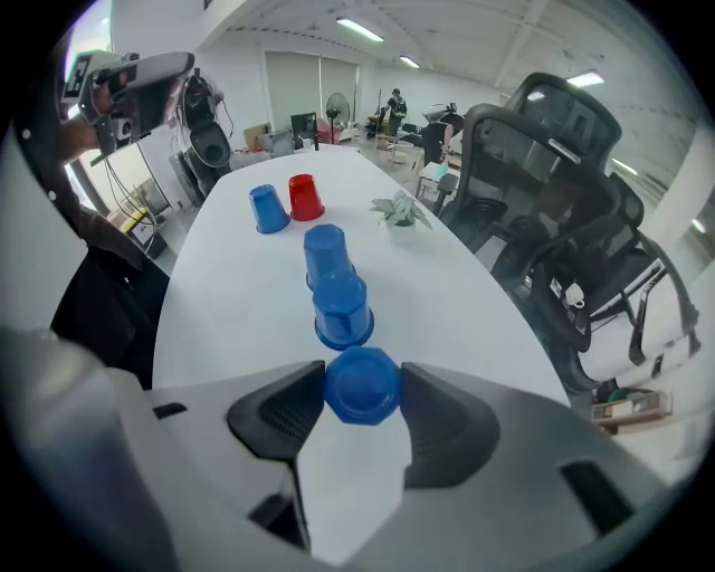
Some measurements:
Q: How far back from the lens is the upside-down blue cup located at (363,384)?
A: 8.4 cm
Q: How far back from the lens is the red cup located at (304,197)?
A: 28.7 cm
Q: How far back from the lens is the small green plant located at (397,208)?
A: 24.5 cm
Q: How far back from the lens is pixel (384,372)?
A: 8.7 cm
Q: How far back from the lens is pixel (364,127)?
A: 451.0 cm
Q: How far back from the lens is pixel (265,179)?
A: 46.1 cm
